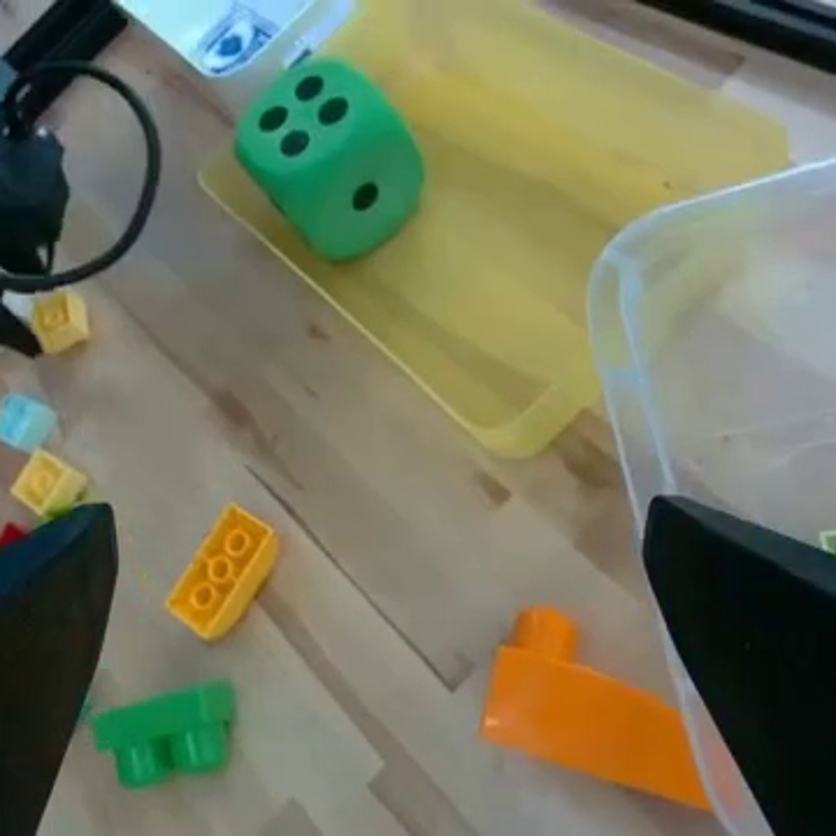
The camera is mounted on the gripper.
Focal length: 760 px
(1) Any idea how wide the yellow studded block at (221, 581) is?
Solution: The yellow studded block at (221, 581) has a width of 3.7 cm.
(2) Any idea how wide the green block at (323, 140) is?
Solution: The green block at (323, 140) has a width of 10.3 cm.
(3) What is the distance between the blue block at (24, 419) and the yellow studded block at (221, 581), measured point to point?
Solution: Going straight from the blue block at (24, 419) to the yellow studded block at (221, 581) covers 19.0 cm.
(4) In this picture, how far from the camera is the green block at (323, 140)?
Solution: The camera's distance to the green block at (323, 140) comes out to 38.8 cm.
(5) wondering how long the yellow studded block at (221, 581) is
Solution: At full length, the yellow studded block at (221, 581) measures close to 6.4 cm.
(6) How far into the scene is the yellow studded block at (221, 581), counting from the camera?
Solution: The camera's distance to the yellow studded block at (221, 581) comes out to 38.4 cm.
